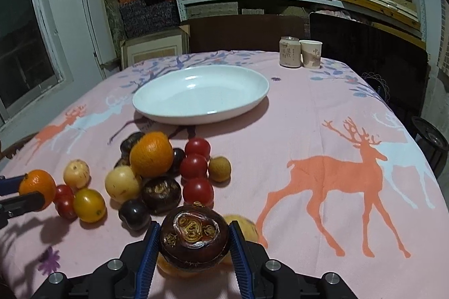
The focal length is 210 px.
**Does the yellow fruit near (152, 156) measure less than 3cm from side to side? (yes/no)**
no

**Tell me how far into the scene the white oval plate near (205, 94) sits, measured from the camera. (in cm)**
38.7

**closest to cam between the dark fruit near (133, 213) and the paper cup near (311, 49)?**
dark fruit

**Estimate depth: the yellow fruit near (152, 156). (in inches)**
7.6

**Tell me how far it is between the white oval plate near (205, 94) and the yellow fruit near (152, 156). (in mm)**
249

